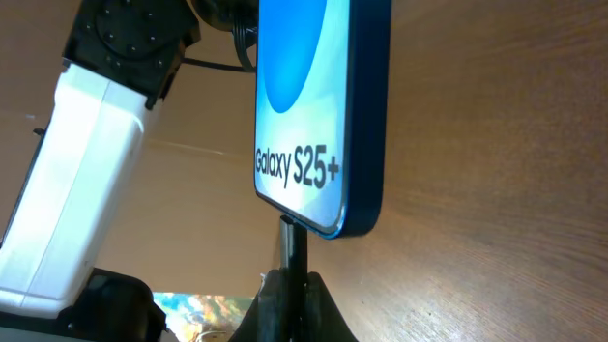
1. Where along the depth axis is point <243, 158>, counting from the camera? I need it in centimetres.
86 cm
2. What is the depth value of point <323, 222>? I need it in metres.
0.06 m
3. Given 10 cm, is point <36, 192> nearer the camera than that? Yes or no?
no
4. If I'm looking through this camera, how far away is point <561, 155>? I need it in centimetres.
25 cm
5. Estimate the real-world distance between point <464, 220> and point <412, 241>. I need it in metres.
0.08 m
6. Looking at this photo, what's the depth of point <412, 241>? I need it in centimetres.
39 cm
